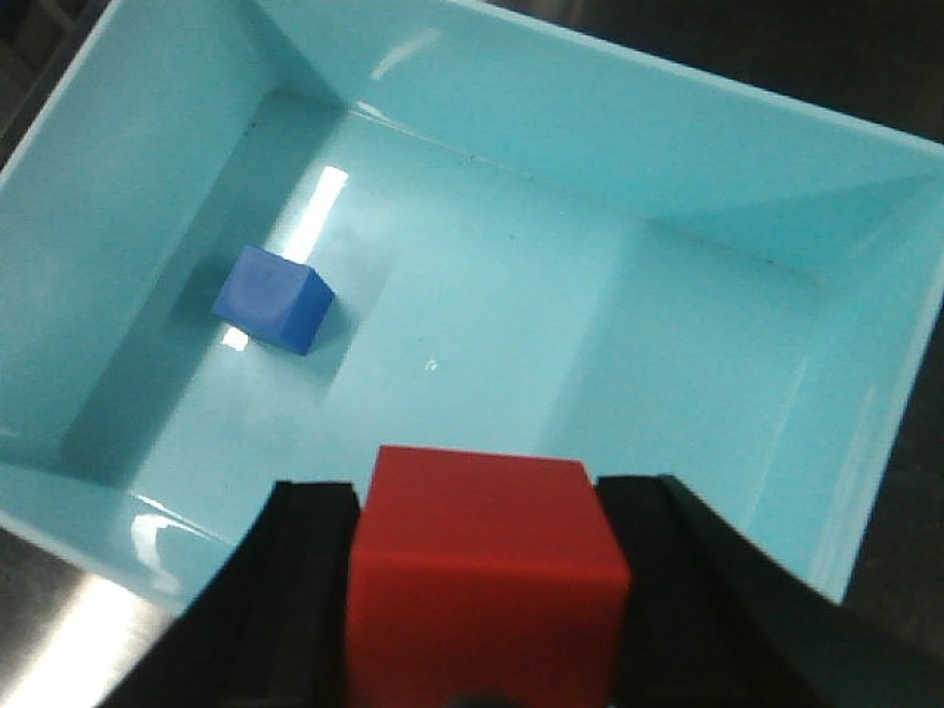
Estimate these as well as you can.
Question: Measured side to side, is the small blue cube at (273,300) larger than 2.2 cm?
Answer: yes

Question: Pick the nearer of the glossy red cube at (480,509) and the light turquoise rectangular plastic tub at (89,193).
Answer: Of the glossy red cube at (480,509) and the light turquoise rectangular plastic tub at (89,193), the one in front from the camera's view is the glossy red cube.

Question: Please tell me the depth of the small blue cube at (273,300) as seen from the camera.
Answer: The distance from the camera to the small blue cube at (273,300) is 32.2 cm.

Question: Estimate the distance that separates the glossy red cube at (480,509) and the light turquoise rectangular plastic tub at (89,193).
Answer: The segment joining the glossy red cube at (480,509) and the light turquoise rectangular plastic tub at (89,193) has a length of 27.9 cm.

